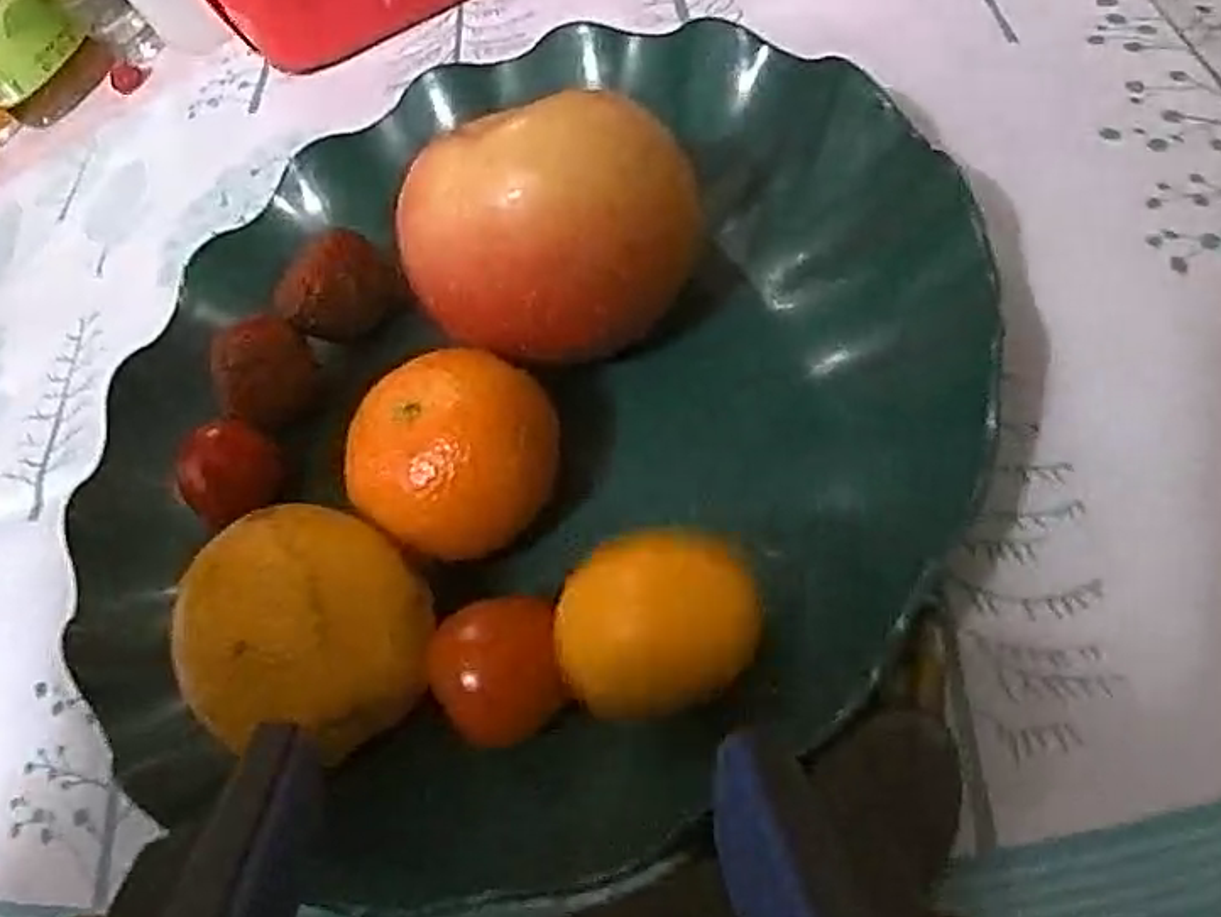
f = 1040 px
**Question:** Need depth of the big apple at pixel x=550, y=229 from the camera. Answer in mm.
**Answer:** 201

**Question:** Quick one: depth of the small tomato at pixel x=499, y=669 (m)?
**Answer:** 0.190

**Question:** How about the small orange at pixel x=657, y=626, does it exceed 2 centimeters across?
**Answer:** yes

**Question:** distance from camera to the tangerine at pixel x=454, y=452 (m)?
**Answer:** 0.204

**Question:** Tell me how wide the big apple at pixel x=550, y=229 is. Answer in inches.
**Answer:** 2.6

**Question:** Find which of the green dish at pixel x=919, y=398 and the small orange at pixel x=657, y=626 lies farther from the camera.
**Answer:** green dish

